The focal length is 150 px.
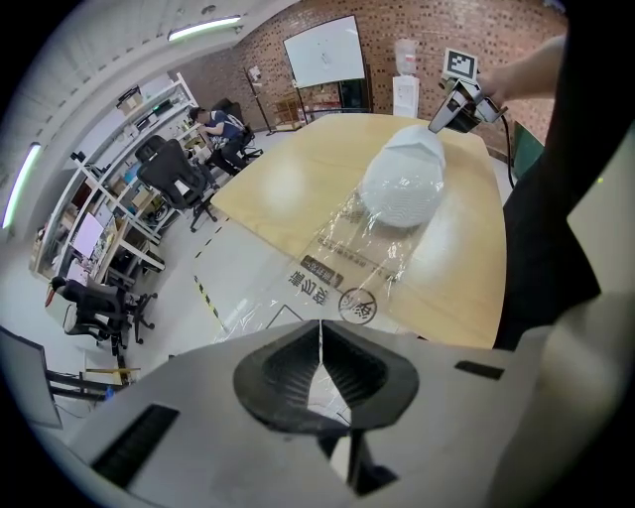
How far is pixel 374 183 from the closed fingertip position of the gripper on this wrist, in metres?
0.195

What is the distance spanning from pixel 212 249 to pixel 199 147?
82.97 inches

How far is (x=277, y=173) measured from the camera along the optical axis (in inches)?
12.76

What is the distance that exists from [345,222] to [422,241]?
10.0 centimetres

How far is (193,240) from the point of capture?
153.9cm

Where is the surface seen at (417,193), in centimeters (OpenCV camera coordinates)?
(13.9, -7.7, 18.1)

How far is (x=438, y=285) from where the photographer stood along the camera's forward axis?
128mm

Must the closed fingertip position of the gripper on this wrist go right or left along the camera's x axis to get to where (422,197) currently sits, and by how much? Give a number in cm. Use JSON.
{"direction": "right", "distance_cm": 13.5}

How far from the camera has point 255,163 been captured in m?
0.391

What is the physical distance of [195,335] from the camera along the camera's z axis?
91.9 cm

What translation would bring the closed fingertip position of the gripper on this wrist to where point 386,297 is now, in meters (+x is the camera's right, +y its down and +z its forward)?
(0.061, -0.004, 0.030)

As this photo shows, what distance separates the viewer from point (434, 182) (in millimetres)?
180

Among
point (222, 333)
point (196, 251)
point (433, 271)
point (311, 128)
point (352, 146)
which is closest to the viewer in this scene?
point (433, 271)

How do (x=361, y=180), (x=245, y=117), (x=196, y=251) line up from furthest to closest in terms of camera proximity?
(x=245, y=117) → (x=196, y=251) → (x=361, y=180)

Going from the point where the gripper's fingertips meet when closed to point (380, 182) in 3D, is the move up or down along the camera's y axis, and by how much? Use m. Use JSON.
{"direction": "up", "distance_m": 0.153}

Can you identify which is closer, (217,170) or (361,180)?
(361,180)

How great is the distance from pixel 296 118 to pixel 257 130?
5.477 ft

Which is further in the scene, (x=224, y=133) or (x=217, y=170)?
(x=217, y=170)

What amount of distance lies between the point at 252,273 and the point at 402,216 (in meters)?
1.149

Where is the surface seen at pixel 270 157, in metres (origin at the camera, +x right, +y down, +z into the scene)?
(-0.139, -0.265, 0.385)

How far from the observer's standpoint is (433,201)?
0.551 ft

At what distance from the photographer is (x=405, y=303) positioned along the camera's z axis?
0.431 ft

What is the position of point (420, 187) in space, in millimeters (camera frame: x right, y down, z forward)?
(148, -89, 184)

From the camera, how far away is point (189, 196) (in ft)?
4.173

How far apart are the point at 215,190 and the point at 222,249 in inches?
45.75

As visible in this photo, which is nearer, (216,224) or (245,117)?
(216,224)

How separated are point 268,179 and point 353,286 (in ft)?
0.992
